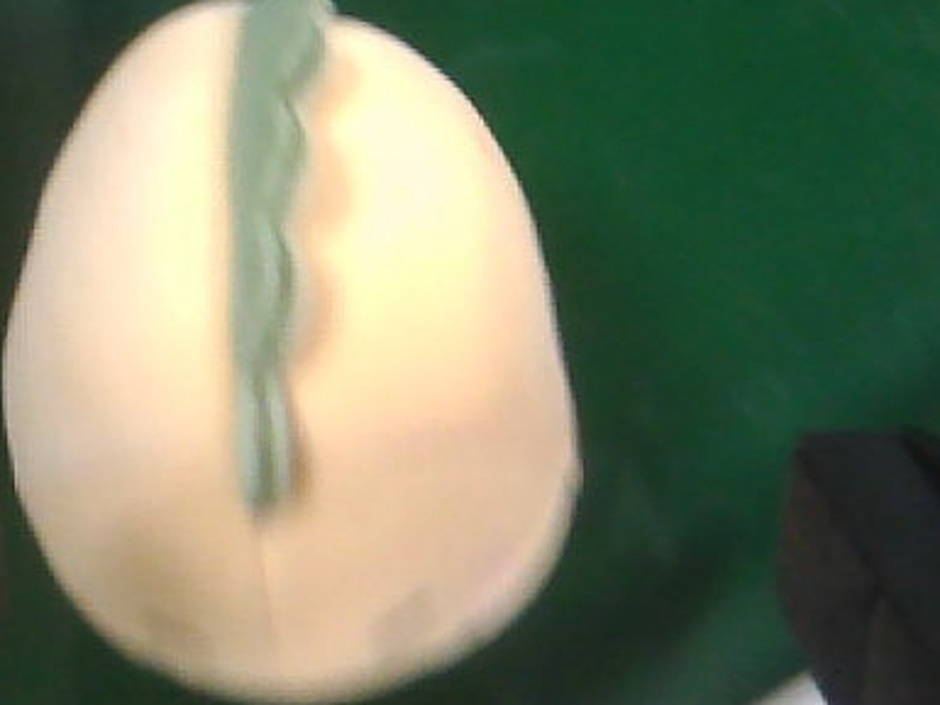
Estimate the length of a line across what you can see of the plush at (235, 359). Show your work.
Real size ≈ 6.9 cm
Edge pixels: (4, 406), (550, 297)
Apparent size = √((550 − 4)² + (406 − 297)²) = 557 px
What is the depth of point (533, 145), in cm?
21.2
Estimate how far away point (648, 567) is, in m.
0.199
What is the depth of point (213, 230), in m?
0.134
